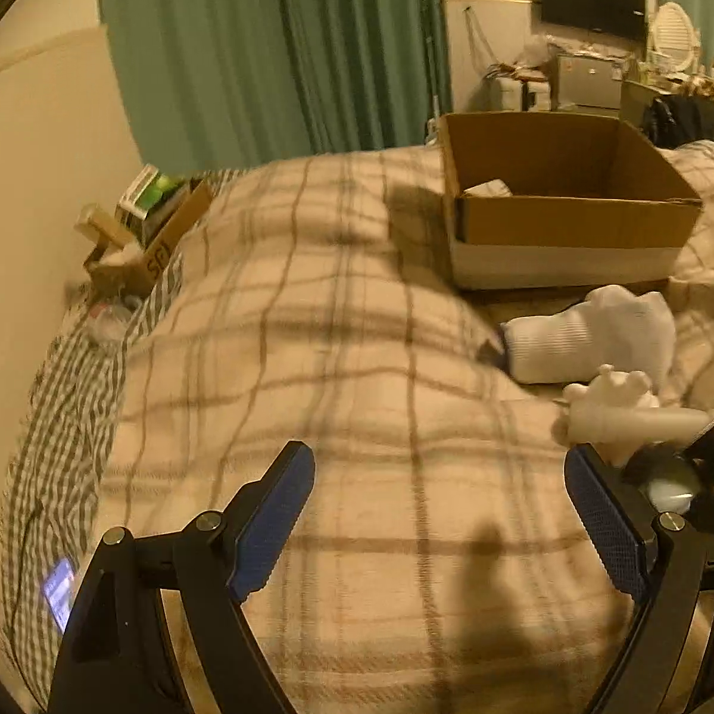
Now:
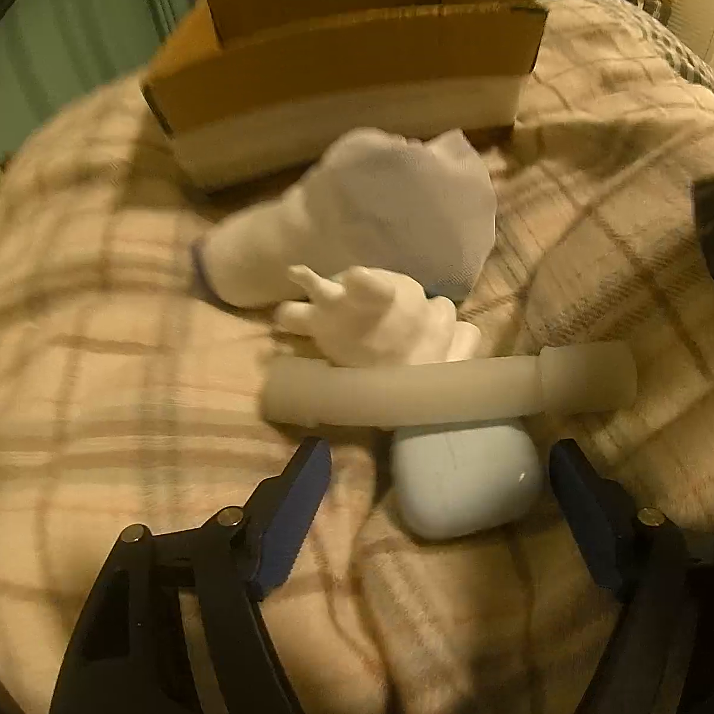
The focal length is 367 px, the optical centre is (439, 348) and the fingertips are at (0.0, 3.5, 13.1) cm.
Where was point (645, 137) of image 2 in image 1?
out of view
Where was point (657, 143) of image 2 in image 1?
out of view
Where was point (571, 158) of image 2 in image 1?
[708, 309]
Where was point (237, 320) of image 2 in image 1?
[521, 388]
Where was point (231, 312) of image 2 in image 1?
[515, 382]
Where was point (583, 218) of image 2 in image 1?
out of view
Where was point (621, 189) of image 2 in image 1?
out of view
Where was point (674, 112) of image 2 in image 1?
out of view
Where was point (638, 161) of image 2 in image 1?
out of view
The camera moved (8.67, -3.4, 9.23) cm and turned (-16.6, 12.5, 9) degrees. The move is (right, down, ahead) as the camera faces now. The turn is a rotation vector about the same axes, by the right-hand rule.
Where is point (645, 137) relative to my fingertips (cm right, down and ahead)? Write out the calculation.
Same point in image 1: out of view, so can't triangulate
Estimated depth ≈ 14.5 cm
Right of the camera ≈ 10.7 cm
Down from the camera ≈ -11.0 cm
From the fingertips = (right, down, depth) - fingertips = (10.7, -11.0, 14.5) - (0.0, 3.5, 13.1) = (10.7, -14.5, 1.4) cm
Between the fingers? no
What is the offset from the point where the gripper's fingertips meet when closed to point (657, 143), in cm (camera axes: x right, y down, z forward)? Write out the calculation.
Same point in image 1: out of view, so can't triangulate
Estimated depth ≈ 13.6 cm
Right of the camera ≈ 10.8 cm
Down from the camera ≈ -10.1 cm
From the fingertips = (right, down, depth) - fingertips = (10.8, -10.1, 13.6) - (0.0, 3.5, 13.1) = (10.8, -13.6, 0.5) cm
Between the fingers? no
